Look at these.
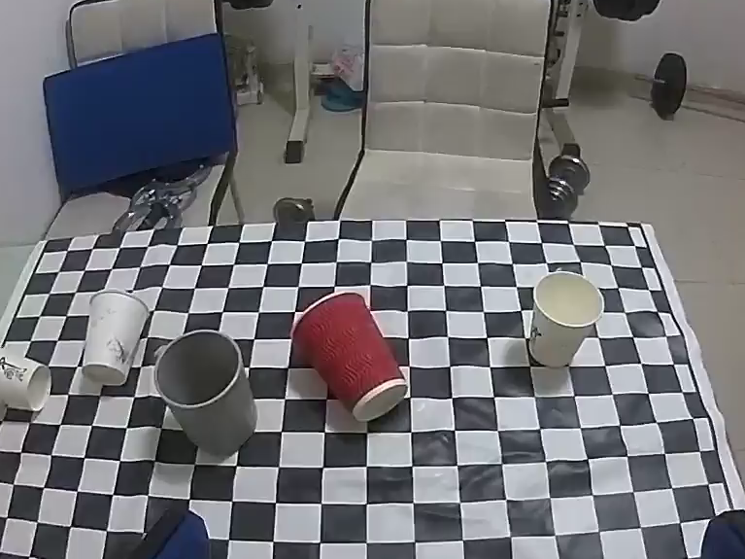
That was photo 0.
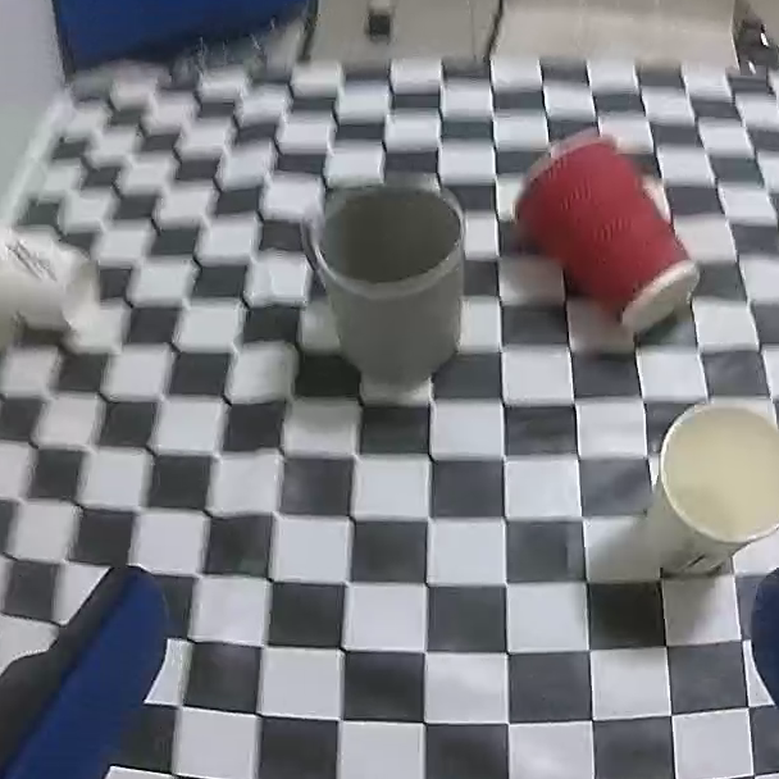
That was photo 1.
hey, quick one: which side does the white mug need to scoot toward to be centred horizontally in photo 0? left
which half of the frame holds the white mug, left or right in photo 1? left
